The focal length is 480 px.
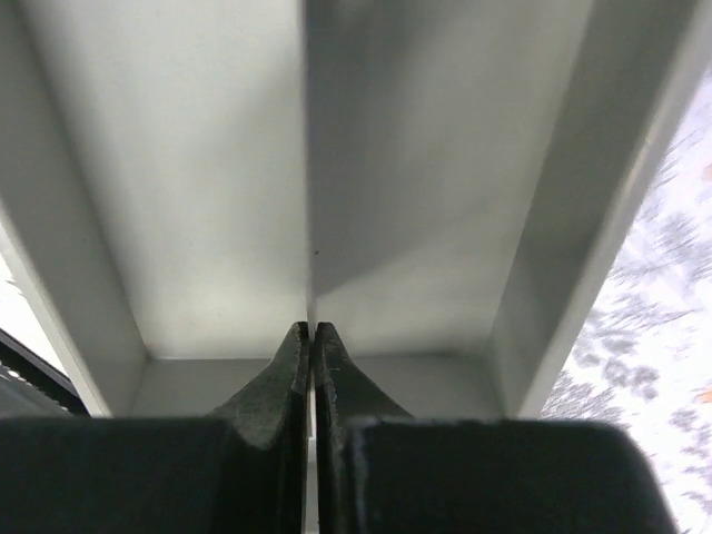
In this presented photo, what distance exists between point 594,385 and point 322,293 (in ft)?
0.750

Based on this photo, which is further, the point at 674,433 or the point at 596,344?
the point at 674,433

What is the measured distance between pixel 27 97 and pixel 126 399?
0.336 feet

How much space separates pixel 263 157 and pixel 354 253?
47mm

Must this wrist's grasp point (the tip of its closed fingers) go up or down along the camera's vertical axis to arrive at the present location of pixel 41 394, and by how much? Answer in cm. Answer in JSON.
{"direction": "down", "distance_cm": 6.9}

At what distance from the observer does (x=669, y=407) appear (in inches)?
13.04

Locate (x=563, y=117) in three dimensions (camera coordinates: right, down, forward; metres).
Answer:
(0.061, -0.044, 0.147)

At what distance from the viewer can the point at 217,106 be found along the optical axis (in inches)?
5.58

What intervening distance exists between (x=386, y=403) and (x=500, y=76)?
0.108 m

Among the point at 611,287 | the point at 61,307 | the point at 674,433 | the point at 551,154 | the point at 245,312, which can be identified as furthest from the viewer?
the point at 674,433

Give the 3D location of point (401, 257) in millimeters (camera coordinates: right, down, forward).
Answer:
(16, -3, 176)

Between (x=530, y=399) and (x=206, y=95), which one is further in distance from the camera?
(x=530, y=399)

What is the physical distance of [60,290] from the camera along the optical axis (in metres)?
0.131

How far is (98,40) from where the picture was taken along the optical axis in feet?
0.418

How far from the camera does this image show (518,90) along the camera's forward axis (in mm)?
147

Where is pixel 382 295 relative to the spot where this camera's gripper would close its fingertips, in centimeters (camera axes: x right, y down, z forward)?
(2.3, -0.9, 3.5)

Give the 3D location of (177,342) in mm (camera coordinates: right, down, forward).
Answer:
(-70, 29, 182)

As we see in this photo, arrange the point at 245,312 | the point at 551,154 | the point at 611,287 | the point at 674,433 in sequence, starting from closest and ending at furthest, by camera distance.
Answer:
the point at 551,154, the point at 245,312, the point at 611,287, the point at 674,433

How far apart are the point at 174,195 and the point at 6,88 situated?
0.053 metres

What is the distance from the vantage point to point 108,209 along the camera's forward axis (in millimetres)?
151

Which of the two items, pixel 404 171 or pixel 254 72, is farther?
pixel 404 171

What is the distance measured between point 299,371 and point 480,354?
4.59 inches

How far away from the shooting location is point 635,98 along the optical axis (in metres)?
0.118

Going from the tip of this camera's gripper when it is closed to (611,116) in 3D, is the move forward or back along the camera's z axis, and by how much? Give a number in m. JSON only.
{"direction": "back", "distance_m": 0.022}

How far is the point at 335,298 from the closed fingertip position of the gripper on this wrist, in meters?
0.036

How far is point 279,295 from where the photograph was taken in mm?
179

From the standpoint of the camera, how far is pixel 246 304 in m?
0.178
